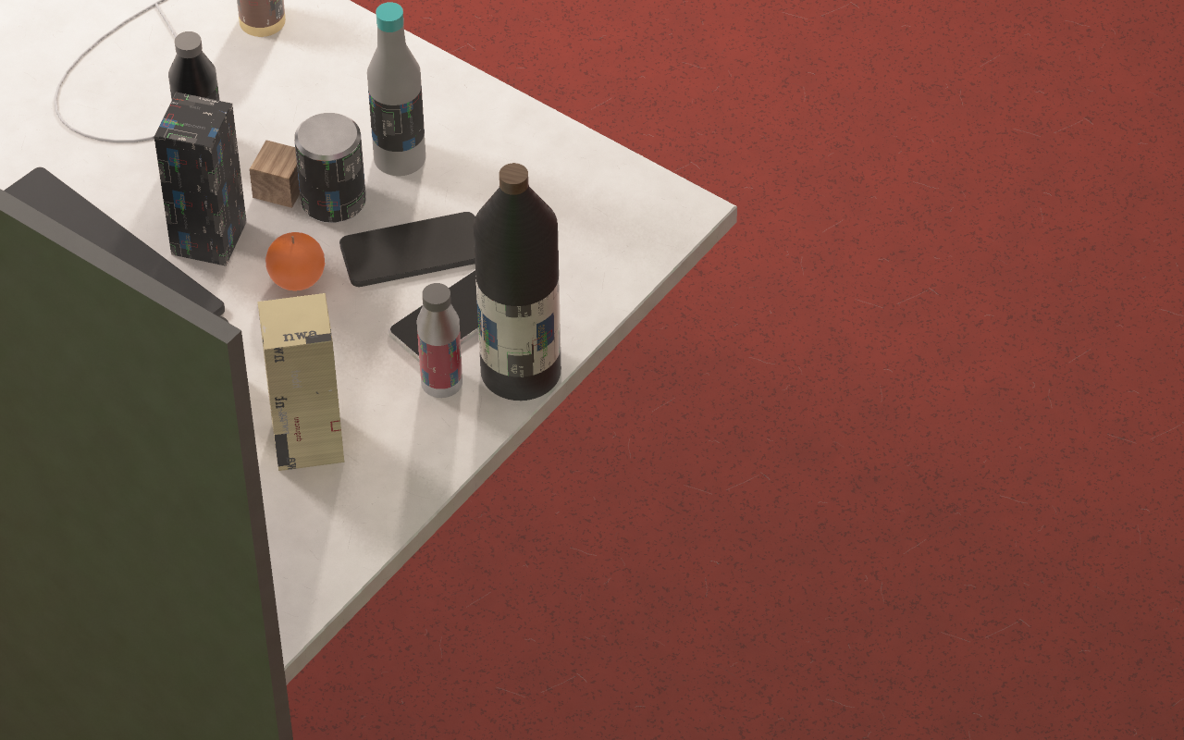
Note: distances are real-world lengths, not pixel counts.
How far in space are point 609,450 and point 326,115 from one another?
784mm

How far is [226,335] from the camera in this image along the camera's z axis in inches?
128.79

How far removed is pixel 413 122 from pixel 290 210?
0.564 feet

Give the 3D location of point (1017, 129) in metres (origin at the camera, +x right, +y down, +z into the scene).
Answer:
(0.589, -0.332, 5.018)

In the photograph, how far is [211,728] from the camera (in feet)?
12.573

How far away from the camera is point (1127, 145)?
196.72 inches

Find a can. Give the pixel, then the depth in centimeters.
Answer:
(330, 167), 402.3 centimeters

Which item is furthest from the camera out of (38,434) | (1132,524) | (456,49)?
(456,49)

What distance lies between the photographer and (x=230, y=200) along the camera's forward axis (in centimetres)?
402.1

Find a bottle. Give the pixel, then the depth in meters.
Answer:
(517, 289), 3.788 meters

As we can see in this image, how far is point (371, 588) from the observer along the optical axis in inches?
148.86

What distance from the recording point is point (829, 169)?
4.972 metres

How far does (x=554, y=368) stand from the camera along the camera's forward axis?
391.7 cm

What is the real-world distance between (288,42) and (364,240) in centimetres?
34.0

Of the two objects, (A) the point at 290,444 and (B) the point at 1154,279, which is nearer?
(A) the point at 290,444

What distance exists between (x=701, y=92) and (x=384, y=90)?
110.3 centimetres

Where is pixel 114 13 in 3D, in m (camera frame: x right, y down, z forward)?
(-0.568, -0.424, 4.319)

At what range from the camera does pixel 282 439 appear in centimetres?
382.7

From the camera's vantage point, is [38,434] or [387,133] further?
[387,133]
